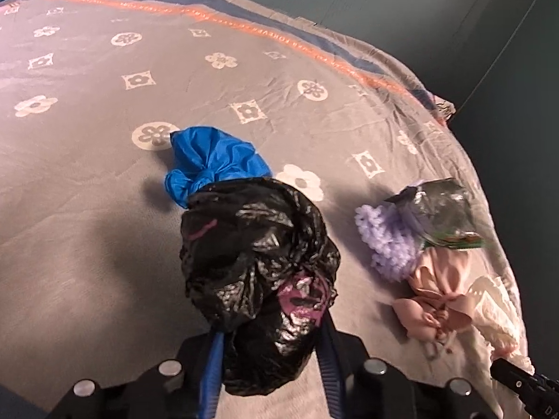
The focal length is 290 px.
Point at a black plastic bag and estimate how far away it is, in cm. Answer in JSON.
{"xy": [259, 255], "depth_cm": 9.1}
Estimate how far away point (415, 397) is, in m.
0.07
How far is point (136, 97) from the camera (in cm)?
25.0
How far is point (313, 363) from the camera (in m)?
0.16
